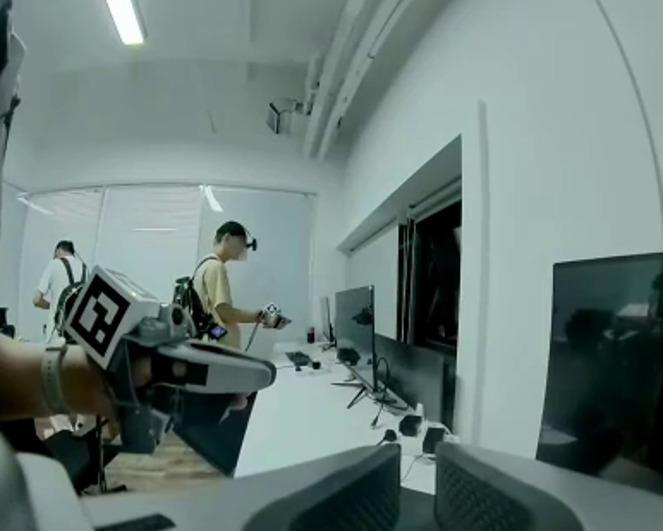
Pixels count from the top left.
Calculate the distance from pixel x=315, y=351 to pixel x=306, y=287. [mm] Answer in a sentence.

The estimated distance from pixel x=306, y=287 to pixel x=315, y=351 is 909 millimeters.

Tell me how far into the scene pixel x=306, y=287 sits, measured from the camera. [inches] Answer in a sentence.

From the viewpoint of this photo, pixel x=306, y=287 is 114.6 inches away.

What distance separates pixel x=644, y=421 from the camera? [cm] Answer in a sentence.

From the viewpoint of this photo, pixel x=644, y=421 is 10.0 centimeters away.

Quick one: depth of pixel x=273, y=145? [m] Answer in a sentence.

The camera is separated from pixel x=273, y=145 by 3.010 meters.

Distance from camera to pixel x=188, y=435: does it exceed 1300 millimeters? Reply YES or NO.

NO.

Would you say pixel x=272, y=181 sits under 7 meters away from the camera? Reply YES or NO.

YES.

